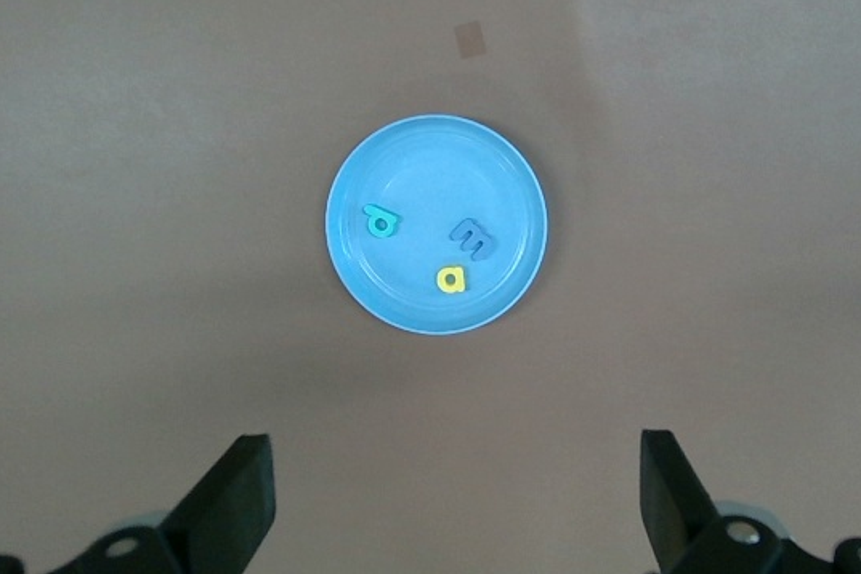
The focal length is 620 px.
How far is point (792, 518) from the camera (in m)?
0.61
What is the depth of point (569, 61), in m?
0.56
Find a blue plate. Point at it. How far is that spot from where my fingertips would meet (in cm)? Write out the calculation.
Where the fingertips would meet: pixel (459, 443), depth ≈ 16.4 cm
Blue plate: pixel (435, 206), depth ≈ 57.4 cm
Ahead = object depth - fingertip depth = 57.4 - 16.4 = 41.0 cm
Right of the fingertips ≈ -4.8 cm
Down from the fingertips ≈ -6.5 cm
Total distance = sqrt(ahead^2 + right^2 + down^2) = sqrt(41.0^2 + (-4.8)^2 + (-6.5)^2) = 41.8 cm
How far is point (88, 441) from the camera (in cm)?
60.8
